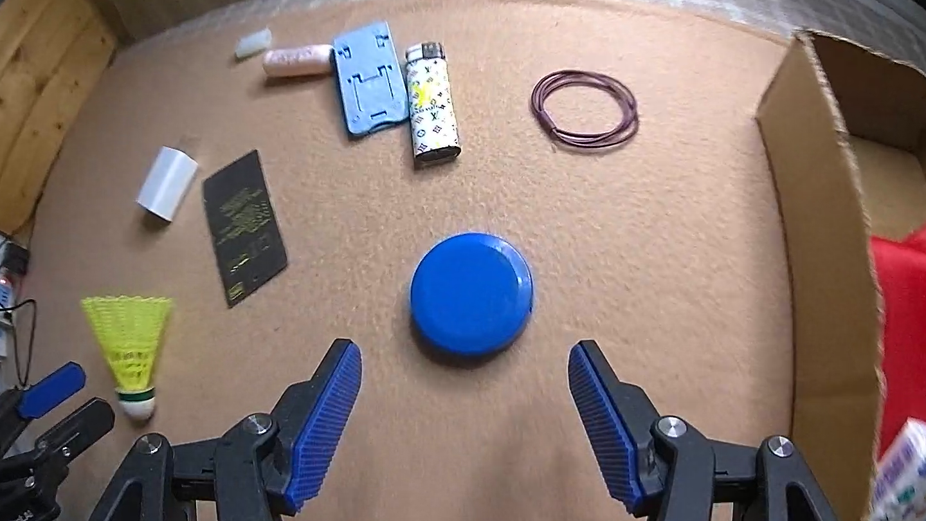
true width of the blue cap at x=473, y=283: 5 cm
closer one (the black card at x=237, y=205, the blue cap at x=473, y=283): the blue cap
